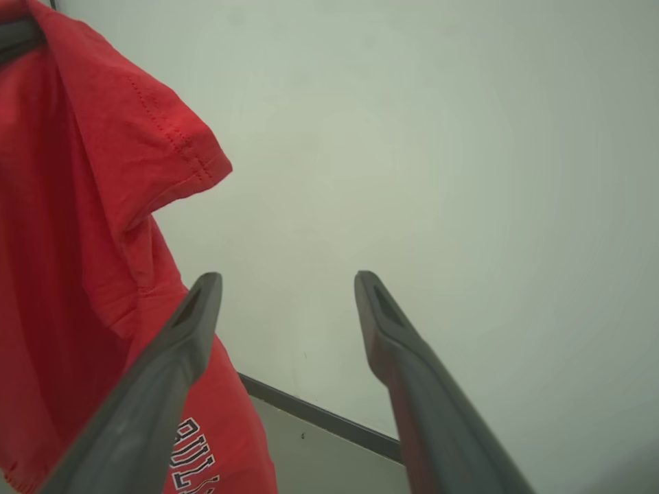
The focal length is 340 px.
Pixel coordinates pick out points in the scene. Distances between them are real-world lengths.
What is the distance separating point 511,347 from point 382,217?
0.235 metres

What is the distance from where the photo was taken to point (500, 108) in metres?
0.366

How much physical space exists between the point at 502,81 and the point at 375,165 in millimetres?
155

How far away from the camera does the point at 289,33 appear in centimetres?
43.6

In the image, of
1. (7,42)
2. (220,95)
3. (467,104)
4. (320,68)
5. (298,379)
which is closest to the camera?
(7,42)

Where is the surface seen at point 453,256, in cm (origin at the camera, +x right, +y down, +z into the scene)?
(15.6, 1.2, 43.7)

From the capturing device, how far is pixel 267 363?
67.3 centimetres

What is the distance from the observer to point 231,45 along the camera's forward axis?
47.7 cm

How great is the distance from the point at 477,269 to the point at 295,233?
26.4cm

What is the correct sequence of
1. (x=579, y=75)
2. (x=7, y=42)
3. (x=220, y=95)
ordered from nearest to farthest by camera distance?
(x=7, y=42) < (x=579, y=75) < (x=220, y=95)

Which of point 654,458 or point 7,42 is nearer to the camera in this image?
point 7,42

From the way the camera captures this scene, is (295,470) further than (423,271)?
Yes

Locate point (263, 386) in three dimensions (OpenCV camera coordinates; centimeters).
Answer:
(-14.2, 30.2, 70.3)

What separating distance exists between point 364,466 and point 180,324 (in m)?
0.634

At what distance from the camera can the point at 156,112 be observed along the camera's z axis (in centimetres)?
13.9

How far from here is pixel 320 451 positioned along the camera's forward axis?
2.012ft

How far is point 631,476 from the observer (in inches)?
16.56

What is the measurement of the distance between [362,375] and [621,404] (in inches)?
13.24

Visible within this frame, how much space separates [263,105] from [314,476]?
0.620m

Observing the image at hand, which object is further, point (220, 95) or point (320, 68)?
point (220, 95)

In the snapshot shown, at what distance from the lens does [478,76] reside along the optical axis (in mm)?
366

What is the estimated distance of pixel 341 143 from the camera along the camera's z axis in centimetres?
45.6

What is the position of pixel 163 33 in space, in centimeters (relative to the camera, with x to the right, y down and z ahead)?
(-25.7, -33.2, 52.0)
